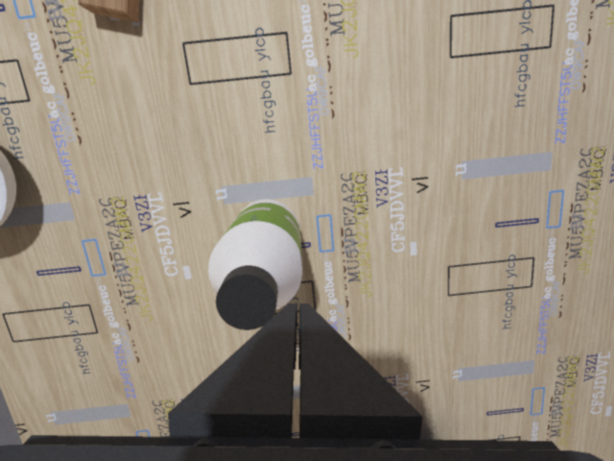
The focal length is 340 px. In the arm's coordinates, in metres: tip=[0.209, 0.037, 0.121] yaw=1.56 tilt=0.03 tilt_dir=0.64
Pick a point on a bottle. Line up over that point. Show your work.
Bottle: at (256, 264)
Where the gripper would land: (297, 266)
Gap right in the picture ≈ -0.022 m
Gap up in the picture ≈ 0.009 m
Picture right, in the arm's axes = (cos(yaw), sin(yaw)) = (cos(1.56), sin(1.56)) = (0.011, 1.000)
Picture up, in the arm's axes = (-sin(yaw), cos(yaw)) = (-1.000, 0.011)
Move = gap right × picture right + gap up × picture up = -0.022 × (0.011, 1.000) + 0.009 × (-1.000, 0.011) = (-0.009, -0.022) m
Target = tip + move = (0.209, 0.037) + (-0.009, -0.022) = (0.200, 0.015) m
Distance to move = √((-0.009)² + (-0.022)²) = 0.024 m
Lined up before the move (within 0.02 m)? 0.024 ≥ 0.02, so no
